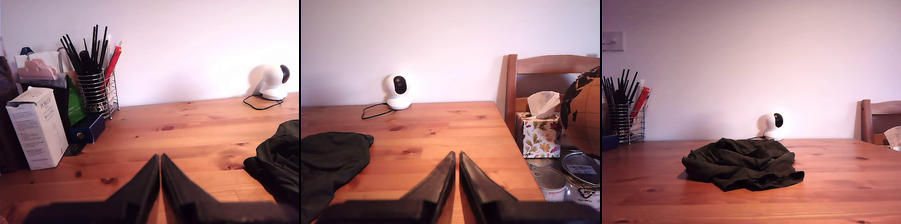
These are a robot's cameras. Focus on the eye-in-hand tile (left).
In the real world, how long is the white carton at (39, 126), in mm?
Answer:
169 mm.
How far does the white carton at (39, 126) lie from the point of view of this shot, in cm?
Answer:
40.3 cm.
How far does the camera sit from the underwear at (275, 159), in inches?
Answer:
15.6 in.
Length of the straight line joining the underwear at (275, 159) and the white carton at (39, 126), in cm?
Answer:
44.9 cm.
